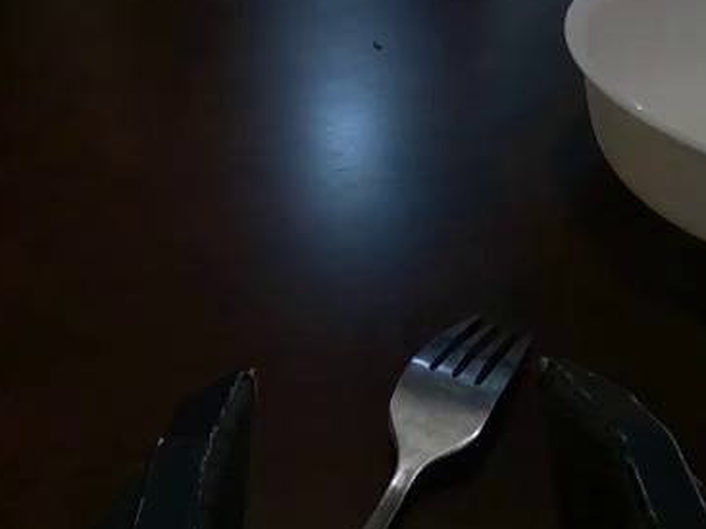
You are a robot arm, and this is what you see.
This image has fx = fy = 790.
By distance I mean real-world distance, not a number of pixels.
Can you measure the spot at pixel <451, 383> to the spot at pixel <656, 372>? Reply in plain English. The 3D distance between the spot at pixel <451, 383> and the spot at pixel <656, 372> comes to 59 mm.
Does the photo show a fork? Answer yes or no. Yes.
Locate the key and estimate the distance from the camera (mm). There isn't a key in this view.
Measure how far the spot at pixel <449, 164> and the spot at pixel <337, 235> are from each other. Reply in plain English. A string stretched from the spot at pixel <449, 164> to the spot at pixel <337, 235> would measure 56 mm.
